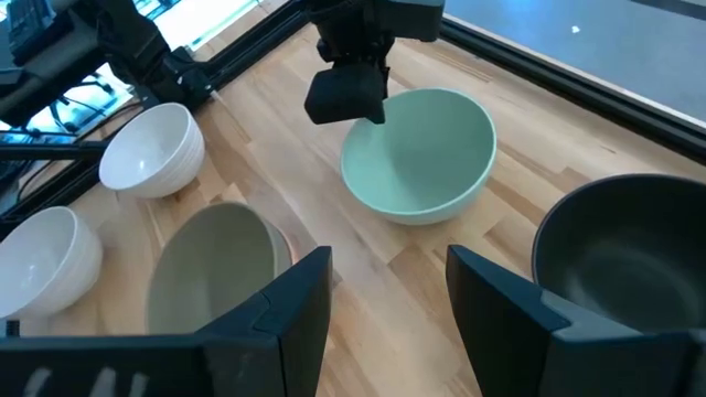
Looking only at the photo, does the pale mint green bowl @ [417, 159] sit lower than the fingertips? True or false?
False.

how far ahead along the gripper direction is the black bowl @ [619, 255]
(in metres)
About 0.164 metres.

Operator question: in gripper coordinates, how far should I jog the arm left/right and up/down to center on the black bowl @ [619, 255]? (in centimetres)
To center the black bowl @ [619, 255] on the tool axis, the gripper moves 20.4 centimetres to the right and 9.1 centimetres down.

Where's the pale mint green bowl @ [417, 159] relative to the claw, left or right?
From what I can see, right.

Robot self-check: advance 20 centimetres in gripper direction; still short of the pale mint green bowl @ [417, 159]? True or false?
True.

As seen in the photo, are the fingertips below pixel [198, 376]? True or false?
False.

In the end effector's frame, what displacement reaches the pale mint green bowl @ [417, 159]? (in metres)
You'd move 0.056 metres to the right, 0.047 metres down and 0.311 metres forward.

